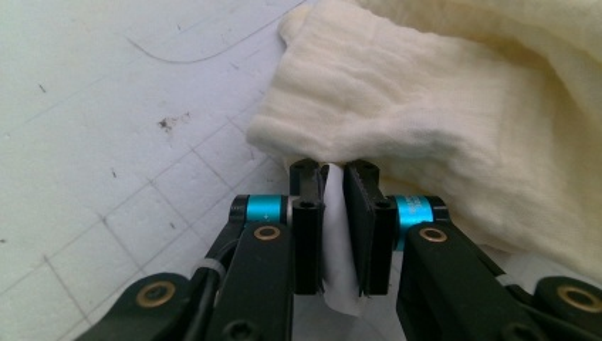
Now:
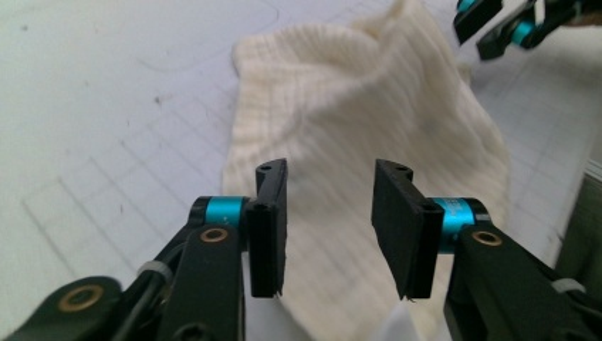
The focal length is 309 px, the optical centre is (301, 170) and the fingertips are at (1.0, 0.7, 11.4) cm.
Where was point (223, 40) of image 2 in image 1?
[269, 4]
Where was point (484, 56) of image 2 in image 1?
out of view
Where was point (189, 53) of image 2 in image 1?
[214, 28]
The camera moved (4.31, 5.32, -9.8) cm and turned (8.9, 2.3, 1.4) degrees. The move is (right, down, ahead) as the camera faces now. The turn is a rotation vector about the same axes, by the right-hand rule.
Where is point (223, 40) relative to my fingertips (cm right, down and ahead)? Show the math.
In image 1: (269, 4)
Lens distortion: small
Corrected for the turn = (269, 4) rotated by (-8.9, -2.3, -1.4) degrees = (256, 62)
Disparity in x = 256 - 223 = 33 px
Pixels from centre = 256 - 301 = -45 px
Depth = (focal length * move right - pixels from centre * move ahead) / disparity = (309 * 4.31 - (-45) * (-9.8)) / 33 = (1331.79 - 441) / 33 = 890.79 / 33 = 27.0 cm
Right of the camera = (x - centre x) * depth / focal length = (223 - 301) * 27.0 / 309 = -6.8 cm
Down from the camera = (y - centre y) * depth / focal length = (40 - 170) * 27.0 / 309 = -11.4 cm
Offset = (right, down, depth) - fingertips = (-6.8, -11.4, 27.0) - (1.0, 0.7, 11.4) = (-7.8, -12.1, 15.6) cm
Would the fingertips close on that exact spot? no
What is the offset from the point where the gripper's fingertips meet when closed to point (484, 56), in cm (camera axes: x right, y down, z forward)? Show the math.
In image 1: out of view, so can't triangulate
Estimated depth: about 23.0 cm
Right of the camera: about 13.8 cm
Down from the camera: about -8.6 cm
Offset = (right, down, depth) - fingertips = (13.8, -8.6, 23.0) - (1.0, 0.7, 11.4) = (12.8, -9.3, 11.6) cm
Would the fingertips close on that exact spot? no
